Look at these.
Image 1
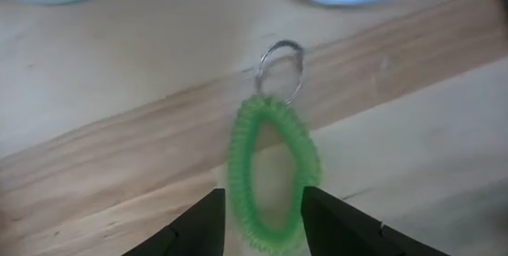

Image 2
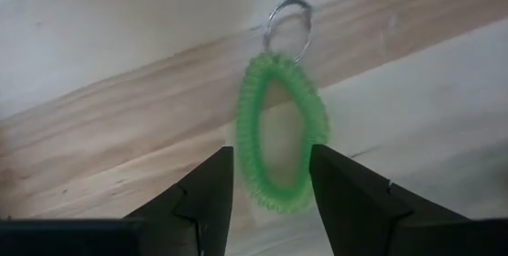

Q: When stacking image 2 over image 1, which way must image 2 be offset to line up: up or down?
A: down
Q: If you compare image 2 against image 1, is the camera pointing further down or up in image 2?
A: down
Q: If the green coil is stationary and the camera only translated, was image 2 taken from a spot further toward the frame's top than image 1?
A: no
